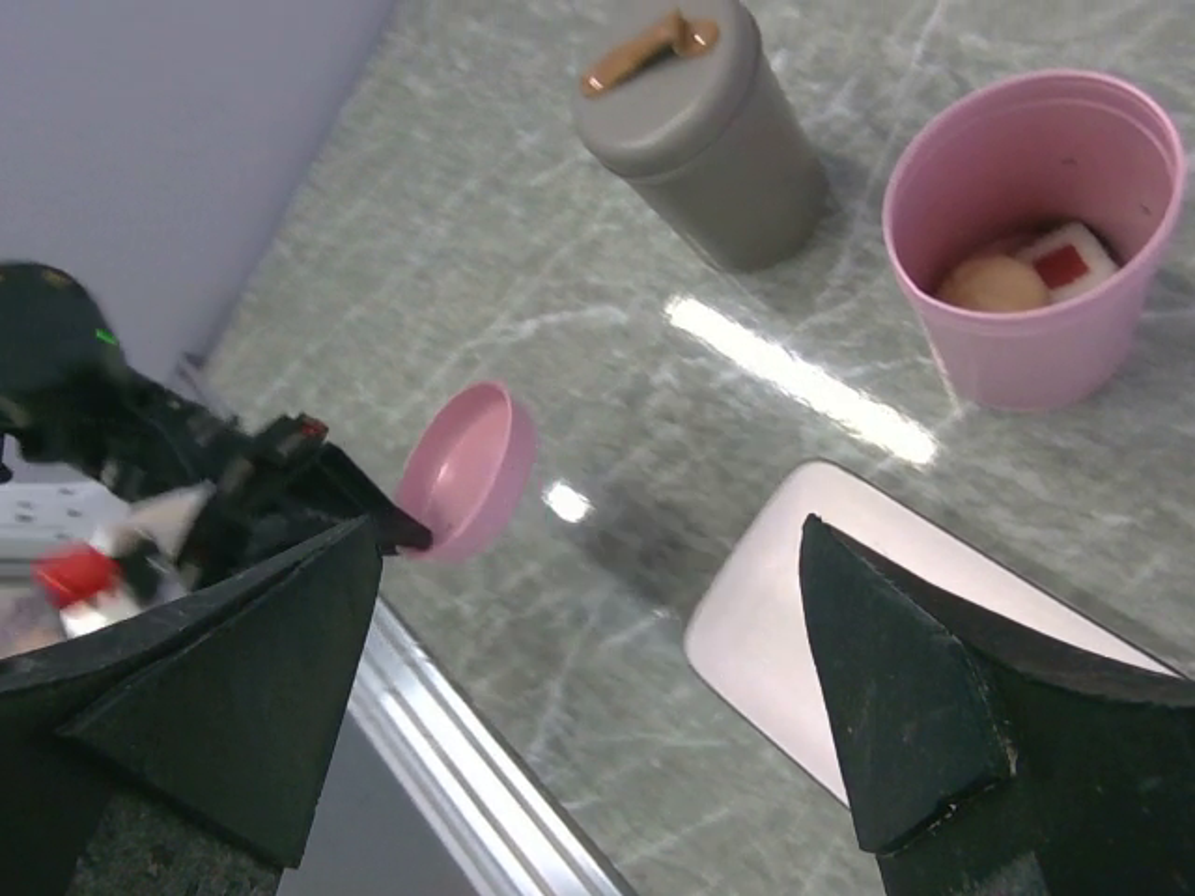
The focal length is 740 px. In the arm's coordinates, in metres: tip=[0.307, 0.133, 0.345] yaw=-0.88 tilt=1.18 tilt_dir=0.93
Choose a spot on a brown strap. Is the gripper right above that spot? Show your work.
Brown strap: pixel (691, 38)
Going straight down, the gripper lands at: (895, 593)
Error right in the image ≈ -0.042 m
Error up in the image ≈ 0.267 m
Image right, in the arm's axes = (cos(yaw), sin(yaw)) = (cos(-0.88), sin(-0.88)) = (0.637, -0.771)
Image up, in the arm's axes = (-sin(yaw), cos(yaw)) = (0.771, 0.637)
Move = error right * image right + error up * image up = -0.042 * (0.637, -0.771) + 0.267 * (0.771, 0.637) = (0.179, 0.202) m
Target = tip + move = (0.307, 0.133) + (0.179, 0.202) = (0.486, 0.335) m
Length of the move = sqrt(0.179^2 + 0.202^2) = 0.270 m
Lined up (within 0.02 m)? 0.270 >= 0.02, so no
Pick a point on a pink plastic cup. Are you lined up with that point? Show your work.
Pink plastic cup: pixel (1039, 148)
Going straight down, the gripper lands at: (895, 593)
Error right in the image ≈ 0.100 m
Error up in the image ≈ 0.196 m
Image right, in the arm's axes = (cos(yaw), sin(yaw)) = (cos(-0.88), sin(-0.88)) = (0.637, -0.771)
Image up, in the arm's axes = (-sin(yaw), cos(yaw)) = (0.771, 0.637)
Move = error right * image right + error up * image up = 0.100 * (0.637, -0.771) + 0.196 * (0.771, 0.637) = (0.215, 0.048) m
Target = tip + move = (0.307, 0.133) + (0.215, 0.048) = (0.522, 0.181) m
Length of the move = sqrt(0.215^2 + 0.048^2) = 0.220 m
Lined up (within 0.02 m)? 0.220 >= 0.02, so no
